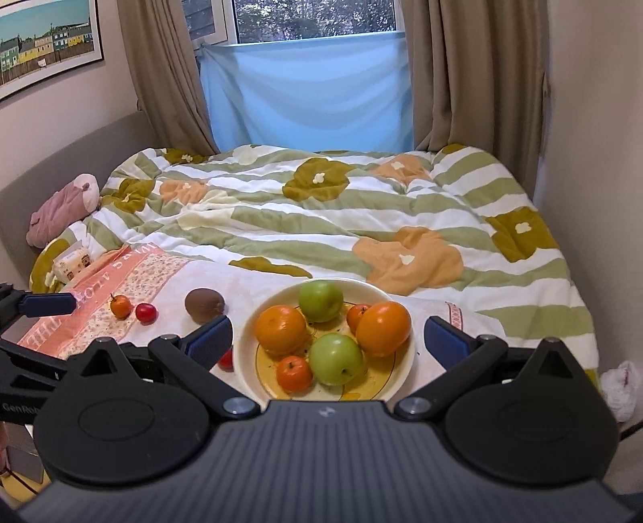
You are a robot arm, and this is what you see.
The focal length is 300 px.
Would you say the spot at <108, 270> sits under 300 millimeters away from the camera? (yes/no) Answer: no
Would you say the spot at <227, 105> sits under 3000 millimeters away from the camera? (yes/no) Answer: yes
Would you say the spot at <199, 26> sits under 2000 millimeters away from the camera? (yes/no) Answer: yes
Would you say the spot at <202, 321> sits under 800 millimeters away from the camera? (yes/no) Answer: yes
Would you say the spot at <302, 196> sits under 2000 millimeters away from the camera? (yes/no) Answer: yes
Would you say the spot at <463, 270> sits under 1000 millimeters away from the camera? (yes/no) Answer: yes
